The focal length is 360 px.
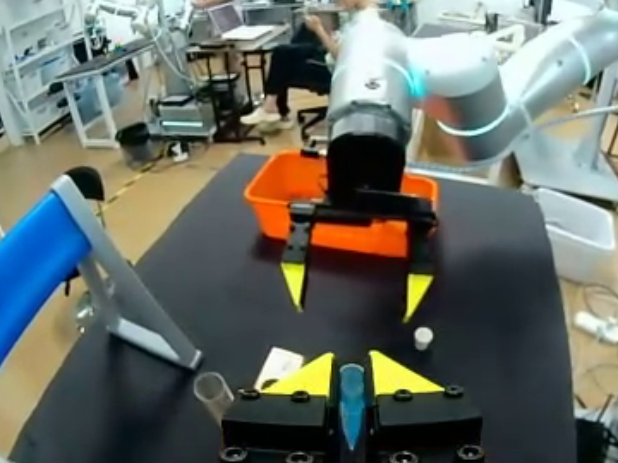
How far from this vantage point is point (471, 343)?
0.43 m

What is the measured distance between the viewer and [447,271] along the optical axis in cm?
52.9

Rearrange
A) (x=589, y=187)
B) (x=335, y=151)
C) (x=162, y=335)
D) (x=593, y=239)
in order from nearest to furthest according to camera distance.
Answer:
(x=335, y=151), (x=162, y=335), (x=593, y=239), (x=589, y=187)

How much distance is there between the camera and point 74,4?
3264 millimetres

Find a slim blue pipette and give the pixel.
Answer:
[352,408]

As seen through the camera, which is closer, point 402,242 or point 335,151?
point 335,151

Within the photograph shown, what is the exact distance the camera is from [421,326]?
46.1 cm

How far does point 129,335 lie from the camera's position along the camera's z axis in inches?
18.20

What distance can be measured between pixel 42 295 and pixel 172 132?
2660 mm

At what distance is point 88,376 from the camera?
0.42 meters

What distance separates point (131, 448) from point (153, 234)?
1.69m

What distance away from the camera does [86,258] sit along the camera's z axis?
0.37 m

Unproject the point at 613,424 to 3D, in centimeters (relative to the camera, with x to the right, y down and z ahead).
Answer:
(94.6, 64.3, 73.4)

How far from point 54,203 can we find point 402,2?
402.9 cm

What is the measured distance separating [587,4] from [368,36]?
5422 mm

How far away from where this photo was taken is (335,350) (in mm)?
448

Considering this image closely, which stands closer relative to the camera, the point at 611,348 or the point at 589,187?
the point at 611,348

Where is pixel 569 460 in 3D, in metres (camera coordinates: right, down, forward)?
(0.289, 0.273, 0.278)
